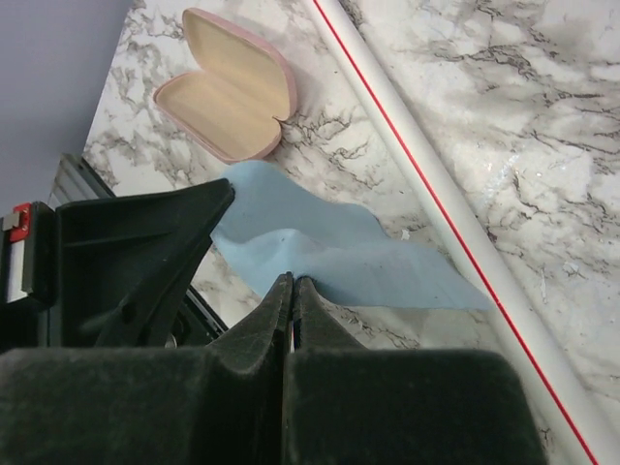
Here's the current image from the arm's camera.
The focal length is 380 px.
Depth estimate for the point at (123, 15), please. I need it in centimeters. 53.5cm
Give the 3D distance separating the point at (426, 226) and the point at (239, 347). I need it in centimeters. 21.0cm
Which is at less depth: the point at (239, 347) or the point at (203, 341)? the point at (239, 347)
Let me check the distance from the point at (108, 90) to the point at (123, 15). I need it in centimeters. 11.4cm
